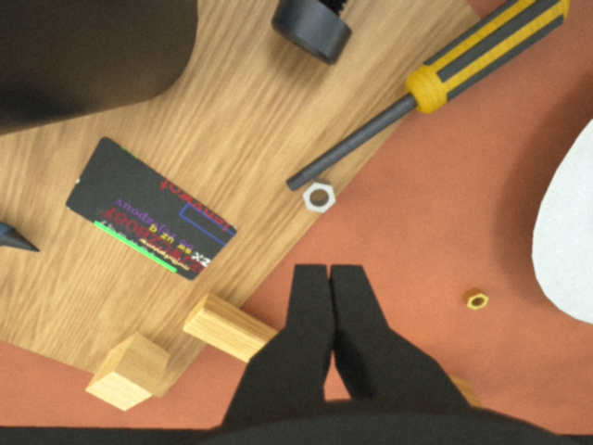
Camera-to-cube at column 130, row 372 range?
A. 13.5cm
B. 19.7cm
B.
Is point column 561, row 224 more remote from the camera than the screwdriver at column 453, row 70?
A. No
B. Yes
B.
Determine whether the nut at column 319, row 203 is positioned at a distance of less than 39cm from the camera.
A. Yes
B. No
A.
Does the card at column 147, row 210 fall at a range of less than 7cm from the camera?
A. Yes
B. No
B.
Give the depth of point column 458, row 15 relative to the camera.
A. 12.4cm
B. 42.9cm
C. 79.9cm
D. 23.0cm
A.
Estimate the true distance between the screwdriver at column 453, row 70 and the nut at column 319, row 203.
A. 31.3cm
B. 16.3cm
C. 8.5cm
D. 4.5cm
C.
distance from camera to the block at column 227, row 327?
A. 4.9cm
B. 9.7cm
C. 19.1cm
C.
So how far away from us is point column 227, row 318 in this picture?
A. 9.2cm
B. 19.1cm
B.
